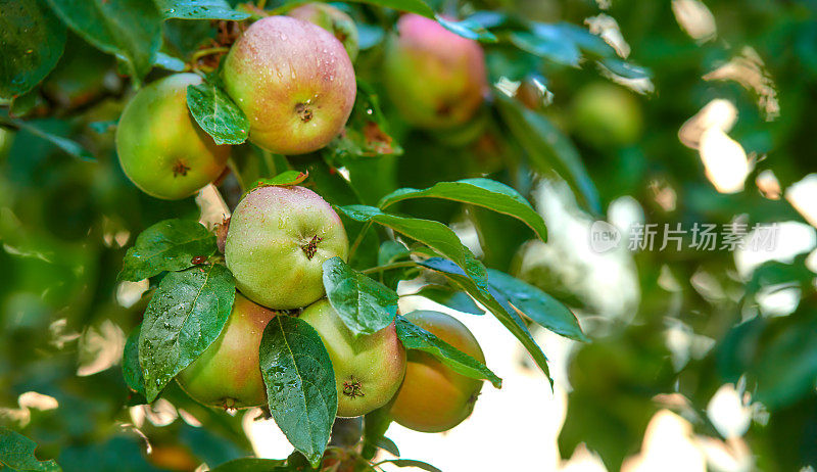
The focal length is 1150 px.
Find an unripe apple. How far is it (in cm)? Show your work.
Position in the image: (290, 84)
Edge pixels: (257, 20), (323, 146)
Span in the image = √((323 − 257)² + (146 − 20)²) = 142 px
Real span ≈ 7.3 cm
Depth = focal length × real span ÷ span in the image = 1150 × 7.3 ÷ 142 = 59.1 cm
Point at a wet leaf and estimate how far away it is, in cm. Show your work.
Position in the image: (299, 384)
Edge pixels: (283, 316), (317, 465)
Span in the image = √((317 − 283)² + (465 − 316)²) = 153 px
Real span ≈ 7.1 cm
Depth = focal length × real span ÷ span in the image = 1150 × 7.1 ÷ 153 = 53.4 cm
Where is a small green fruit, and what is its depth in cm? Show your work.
Position in the image: (166, 141)
Edge pixels: (149, 85), (185, 196)
Span in the image = √((185 − 149)² + (196 − 85)²) = 117 px
Real span ≈ 6.2 cm
Depth = focal length × real span ÷ span in the image = 1150 × 6.2 ÷ 117 = 60.9 cm
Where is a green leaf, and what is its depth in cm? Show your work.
Position in the image: (478, 198)
Edge pixels: (384, 196), (543, 221)
Span in the image = √((543 − 384)² + (221 − 196)²) = 161 px
Real span ≈ 8.2 cm
Depth = focal length × real span ÷ span in the image = 1150 × 8.2 ÷ 161 = 58.6 cm
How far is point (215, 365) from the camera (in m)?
0.553
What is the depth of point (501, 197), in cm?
58.0
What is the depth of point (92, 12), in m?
0.550
